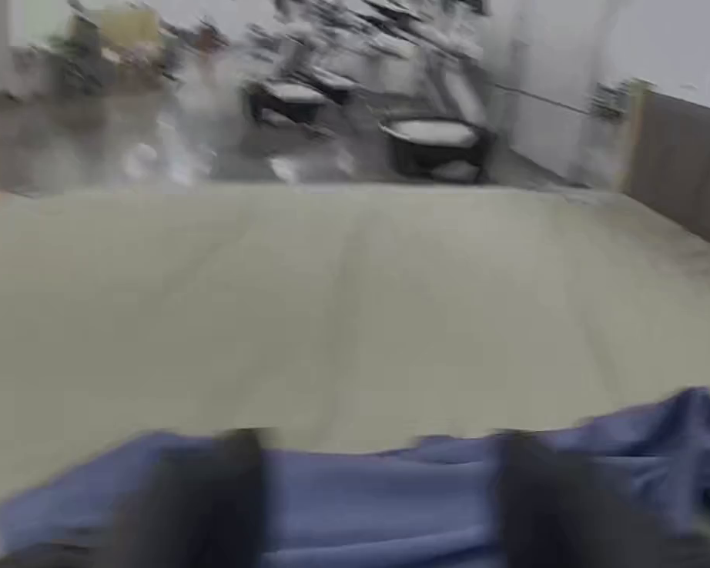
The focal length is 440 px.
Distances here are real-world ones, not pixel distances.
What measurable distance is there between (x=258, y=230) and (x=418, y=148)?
2.00m

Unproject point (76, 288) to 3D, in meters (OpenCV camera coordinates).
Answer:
(-0.397, 0.014, 0.547)

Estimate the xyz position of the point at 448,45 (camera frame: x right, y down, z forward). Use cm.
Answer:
(52.6, -136.3, 221.5)

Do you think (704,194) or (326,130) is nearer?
(704,194)

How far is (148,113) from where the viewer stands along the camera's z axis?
4318 mm

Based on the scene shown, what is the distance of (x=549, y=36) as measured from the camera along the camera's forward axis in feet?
8.71

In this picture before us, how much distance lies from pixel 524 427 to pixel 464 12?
2473mm

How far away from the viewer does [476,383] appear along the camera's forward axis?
45.6cm

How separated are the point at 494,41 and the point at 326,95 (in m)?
2.09

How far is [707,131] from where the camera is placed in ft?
2.82

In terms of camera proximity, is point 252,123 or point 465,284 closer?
point 465,284

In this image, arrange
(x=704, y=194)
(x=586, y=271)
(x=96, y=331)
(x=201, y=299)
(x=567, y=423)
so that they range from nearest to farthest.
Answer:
(x=567, y=423) < (x=96, y=331) < (x=201, y=299) < (x=586, y=271) < (x=704, y=194)

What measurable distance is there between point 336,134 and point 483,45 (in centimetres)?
162.1

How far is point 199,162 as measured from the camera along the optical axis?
278.1 centimetres

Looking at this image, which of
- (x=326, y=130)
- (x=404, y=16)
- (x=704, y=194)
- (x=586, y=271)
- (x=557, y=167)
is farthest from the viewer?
(x=326, y=130)

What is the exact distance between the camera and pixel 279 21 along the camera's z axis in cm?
334.0

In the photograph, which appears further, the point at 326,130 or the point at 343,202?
the point at 326,130

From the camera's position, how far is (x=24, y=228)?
69.0 centimetres

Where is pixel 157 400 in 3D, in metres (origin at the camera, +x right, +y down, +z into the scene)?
(-0.195, 0.117, 0.398)

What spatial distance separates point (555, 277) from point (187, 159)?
2.76 metres

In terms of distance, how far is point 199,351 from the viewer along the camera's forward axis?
0.47 meters

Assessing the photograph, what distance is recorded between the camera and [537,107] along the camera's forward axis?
2964mm

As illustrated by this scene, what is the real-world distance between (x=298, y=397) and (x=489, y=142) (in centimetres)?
257.0
